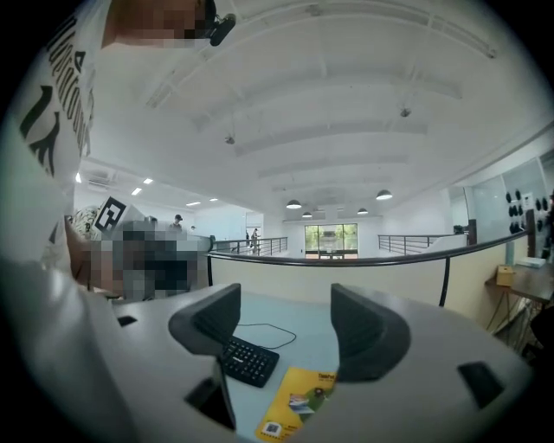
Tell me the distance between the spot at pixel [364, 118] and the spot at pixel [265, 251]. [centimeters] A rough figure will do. 583 cm
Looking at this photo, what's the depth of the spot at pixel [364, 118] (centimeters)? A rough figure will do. About 231 cm.
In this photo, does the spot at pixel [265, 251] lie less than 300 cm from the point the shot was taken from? nope
